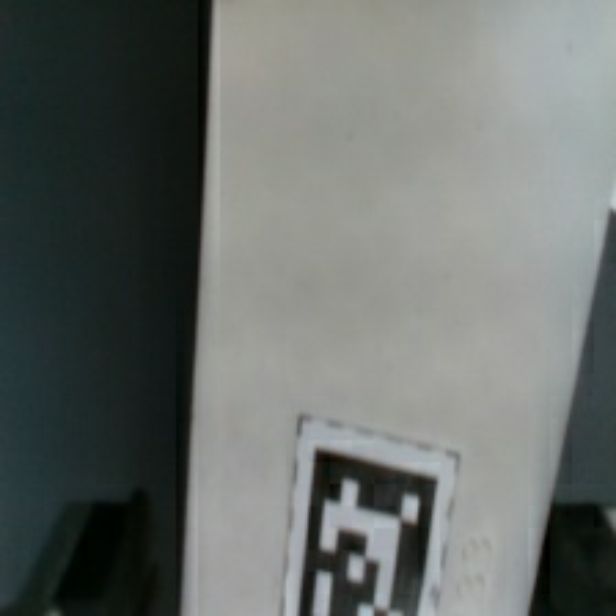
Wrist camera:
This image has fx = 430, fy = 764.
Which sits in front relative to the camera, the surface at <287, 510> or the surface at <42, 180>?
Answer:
the surface at <287, 510>
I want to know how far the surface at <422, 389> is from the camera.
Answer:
6.7 centimetres
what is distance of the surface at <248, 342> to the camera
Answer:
6.5 centimetres
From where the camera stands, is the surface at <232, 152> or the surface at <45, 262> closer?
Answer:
the surface at <232, 152>
